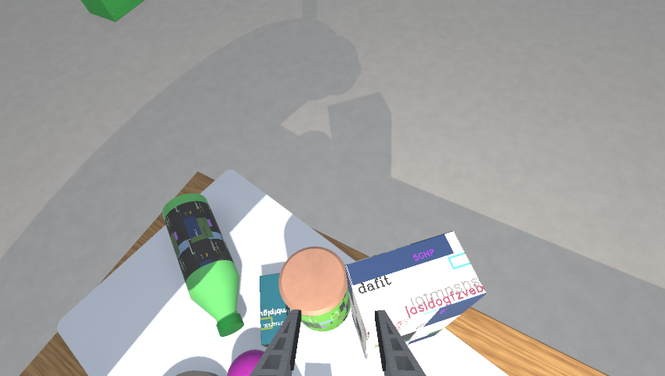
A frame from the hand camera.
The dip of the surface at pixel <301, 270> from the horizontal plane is 0 degrees.
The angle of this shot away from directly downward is 31 degrees.
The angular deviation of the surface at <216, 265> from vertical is 60 degrees.
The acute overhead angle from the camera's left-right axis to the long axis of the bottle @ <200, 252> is 60 degrees.
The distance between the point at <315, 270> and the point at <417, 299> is 14.2 cm.
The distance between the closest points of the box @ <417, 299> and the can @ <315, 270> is 0.5 cm.
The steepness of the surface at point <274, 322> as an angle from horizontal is 0 degrees.
